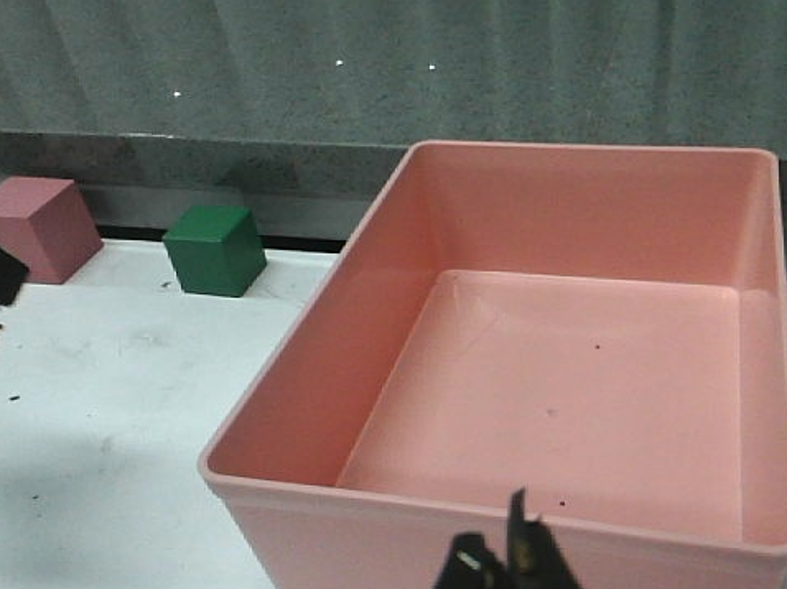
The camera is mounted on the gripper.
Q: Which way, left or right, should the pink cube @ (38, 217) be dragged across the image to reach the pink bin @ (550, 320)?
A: Right.
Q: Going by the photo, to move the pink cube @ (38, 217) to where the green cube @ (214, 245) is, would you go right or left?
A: Right.
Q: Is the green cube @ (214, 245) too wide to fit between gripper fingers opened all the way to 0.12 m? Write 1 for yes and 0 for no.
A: 0
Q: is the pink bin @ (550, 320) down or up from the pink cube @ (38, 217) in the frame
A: Down.
